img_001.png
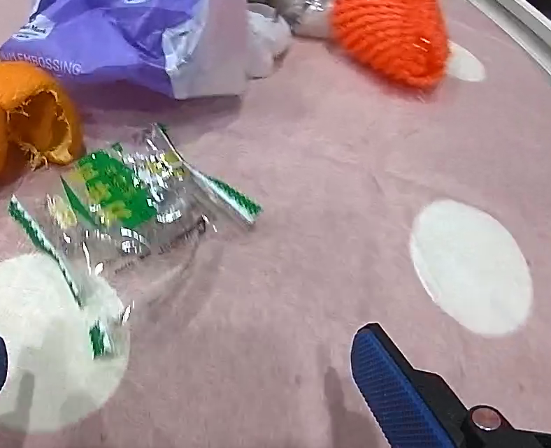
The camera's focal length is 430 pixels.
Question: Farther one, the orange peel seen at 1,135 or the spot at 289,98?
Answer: the spot at 289,98

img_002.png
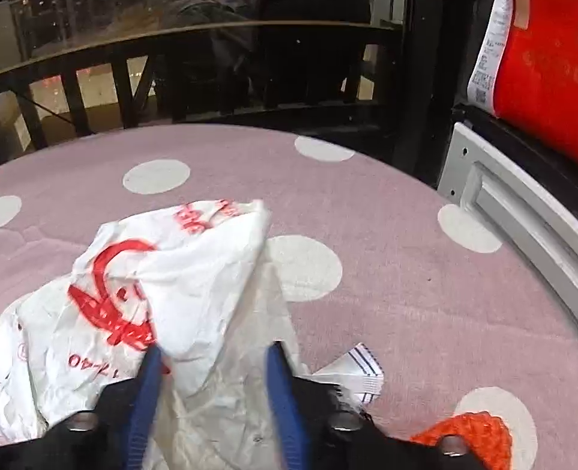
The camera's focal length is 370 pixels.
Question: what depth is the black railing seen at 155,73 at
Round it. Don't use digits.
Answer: thirty-five inches

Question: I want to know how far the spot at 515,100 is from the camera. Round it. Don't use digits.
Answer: seventeen inches

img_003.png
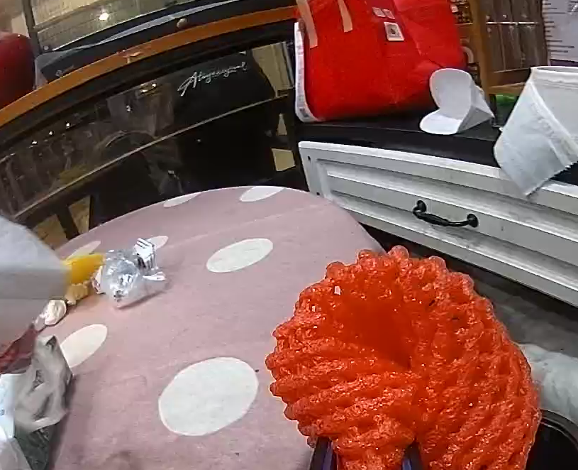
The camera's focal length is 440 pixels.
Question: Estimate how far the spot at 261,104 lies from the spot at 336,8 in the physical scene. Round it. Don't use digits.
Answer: thirty-two inches

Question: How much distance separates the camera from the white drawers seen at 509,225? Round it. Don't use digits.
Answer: eighteen inches

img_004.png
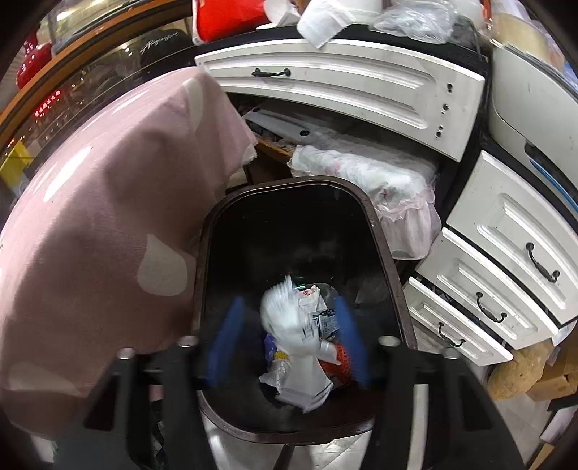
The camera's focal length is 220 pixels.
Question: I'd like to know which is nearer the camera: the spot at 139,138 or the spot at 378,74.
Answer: the spot at 139,138

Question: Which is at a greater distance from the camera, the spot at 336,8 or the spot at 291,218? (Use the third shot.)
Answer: the spot at 336,8

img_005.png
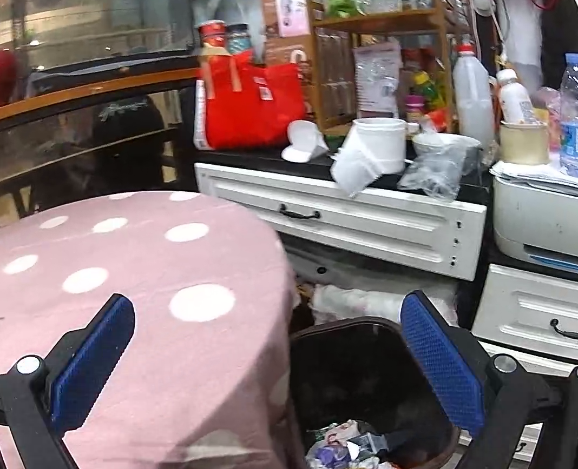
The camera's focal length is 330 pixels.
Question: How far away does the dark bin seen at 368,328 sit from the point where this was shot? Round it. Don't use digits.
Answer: twenty-one inches

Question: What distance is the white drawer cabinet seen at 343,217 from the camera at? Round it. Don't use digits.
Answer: twenty-six inches

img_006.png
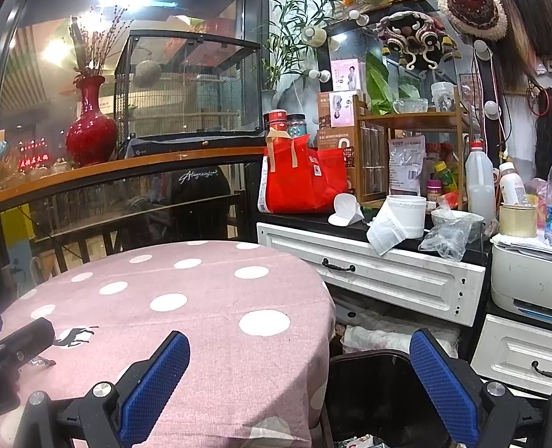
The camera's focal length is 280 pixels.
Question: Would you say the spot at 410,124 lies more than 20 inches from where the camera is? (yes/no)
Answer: yes

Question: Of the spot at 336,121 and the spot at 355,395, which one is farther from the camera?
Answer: the spot at 336,121

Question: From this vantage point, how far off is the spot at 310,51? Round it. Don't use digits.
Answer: forty-four inches

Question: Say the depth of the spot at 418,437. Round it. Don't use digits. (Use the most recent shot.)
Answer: fourteen inches

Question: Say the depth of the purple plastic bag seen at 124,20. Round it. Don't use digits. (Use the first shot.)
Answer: seven inches

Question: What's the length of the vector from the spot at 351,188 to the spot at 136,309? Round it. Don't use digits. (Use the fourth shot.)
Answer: ten inches

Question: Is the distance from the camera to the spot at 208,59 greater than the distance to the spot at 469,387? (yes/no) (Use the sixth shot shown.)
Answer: yes

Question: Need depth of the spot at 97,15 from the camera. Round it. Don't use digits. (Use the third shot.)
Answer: thirty inches

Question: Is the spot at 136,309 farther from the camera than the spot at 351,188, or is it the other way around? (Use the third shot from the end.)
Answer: the spot at 351,188

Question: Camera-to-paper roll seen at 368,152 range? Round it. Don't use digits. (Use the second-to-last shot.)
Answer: twenty-three inches

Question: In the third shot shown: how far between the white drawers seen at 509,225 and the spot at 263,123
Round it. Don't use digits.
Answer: forty-five inches

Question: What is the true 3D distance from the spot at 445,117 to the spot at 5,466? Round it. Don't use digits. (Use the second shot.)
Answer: forty-six inches

